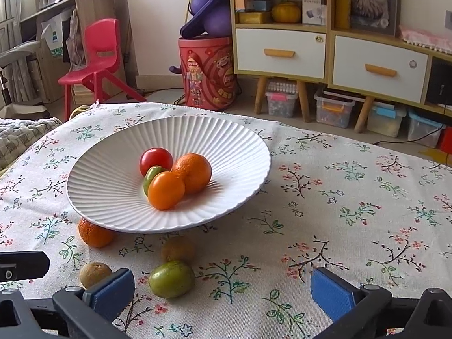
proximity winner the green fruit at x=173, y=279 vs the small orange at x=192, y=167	green fruit
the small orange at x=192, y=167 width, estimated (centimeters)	3
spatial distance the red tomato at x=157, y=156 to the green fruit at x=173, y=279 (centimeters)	15
